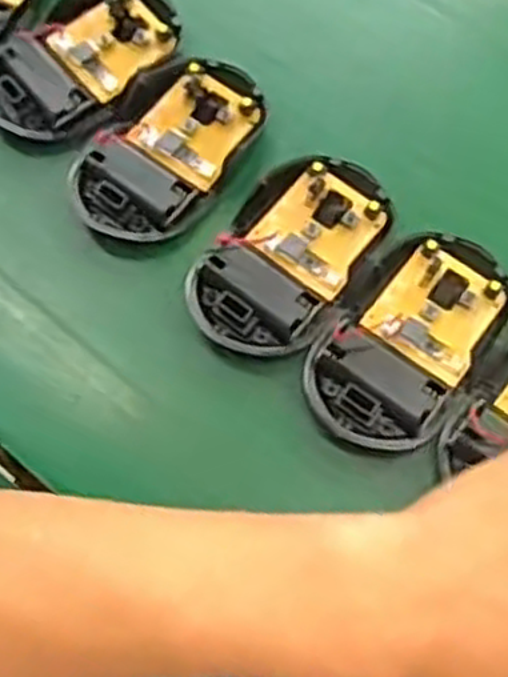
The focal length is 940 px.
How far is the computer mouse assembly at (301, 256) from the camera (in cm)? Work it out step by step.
Edges: (363, 167), (218, 345)
Real size ≈ 9.4 cm
Size in pixels = sqrt((363 - 218)^2 + (345 - 167)^2) = 230 px
Depth = focal length * real size / size in pixels = 940 * 9.4 / 230 = 38.4 cm
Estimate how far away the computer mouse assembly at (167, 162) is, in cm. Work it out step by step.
Edges: (242, 70), (95, 233)
Real size ≈ 9.5 cm
Size in pixels = sqrt((242 - 95)^2 + (233 - 70)^2) = 219 px
Depth = focal length * real size / size in pixels = 940 * 9.5 / 219 = 40.8 cm
